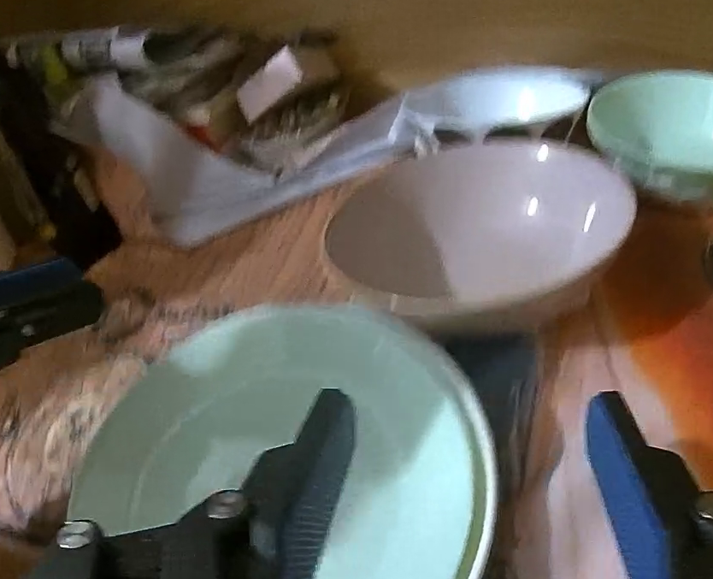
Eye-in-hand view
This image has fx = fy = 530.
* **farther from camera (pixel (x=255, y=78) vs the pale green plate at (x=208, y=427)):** Pixel (x=255, y=78)
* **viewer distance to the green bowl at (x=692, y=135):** 31.1 cm
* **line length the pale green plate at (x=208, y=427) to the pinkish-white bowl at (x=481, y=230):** 18.9 cm
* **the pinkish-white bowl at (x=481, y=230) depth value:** 30.6 cm
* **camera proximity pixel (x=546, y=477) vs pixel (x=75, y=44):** Pixel (x=546, y=477)
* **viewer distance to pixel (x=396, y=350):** 21.7 cm
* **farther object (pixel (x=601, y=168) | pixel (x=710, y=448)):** Pixel (x=601, y=168)
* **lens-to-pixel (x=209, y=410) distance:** 24.5 cm
